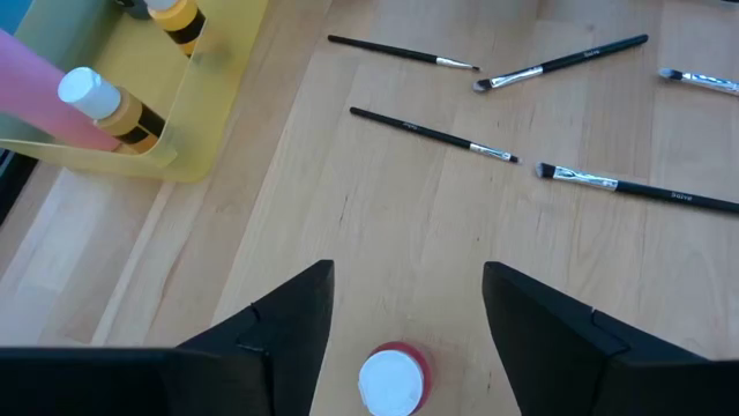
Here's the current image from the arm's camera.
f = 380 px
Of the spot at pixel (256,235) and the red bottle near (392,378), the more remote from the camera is the spot at pixel (256,235).
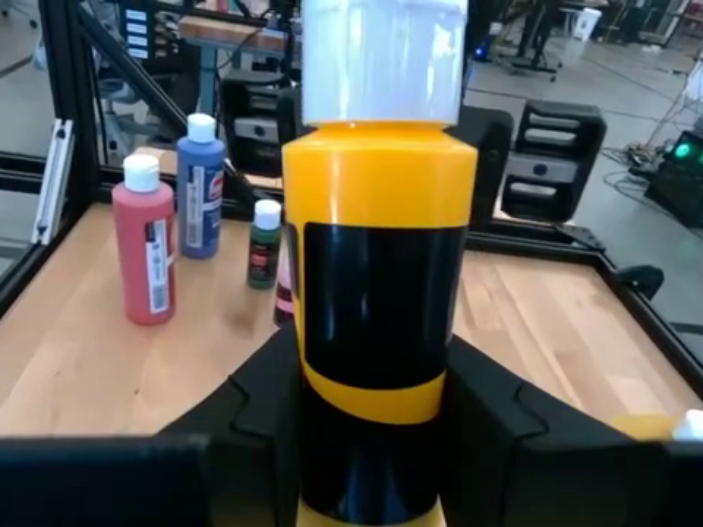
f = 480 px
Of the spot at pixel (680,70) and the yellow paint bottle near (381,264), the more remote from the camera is the spot at pixel (680,70).
